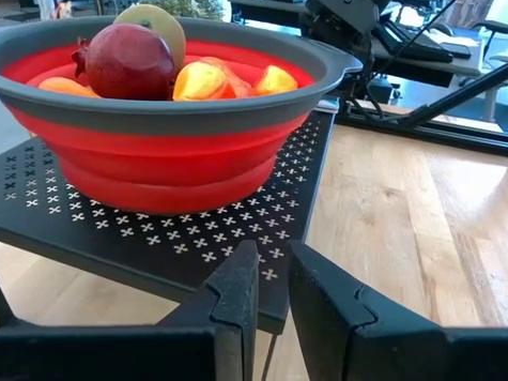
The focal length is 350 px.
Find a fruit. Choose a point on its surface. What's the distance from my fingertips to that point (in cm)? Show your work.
Where the fingertips would meet: at (268, 253), depth ≈ 11.0 cm
Fruit: at (123, 60), depth ≈ 17.5 cm
Ahead = object depth - fingertip depth = 17.5 - 11.0 = 6.5 cm
Right of the fingertips ≈ -6.7 cm
Down from the fingertips ≈ -8.6 cm
Distance = sqrt(ahead^2 + right^2 + down^2) = sqrt(6.5^2 + (-6.7)^2 + (-8.6)^2) = 12.7 cm
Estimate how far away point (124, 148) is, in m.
0.142
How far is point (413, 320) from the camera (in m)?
0.060
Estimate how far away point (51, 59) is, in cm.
23.1
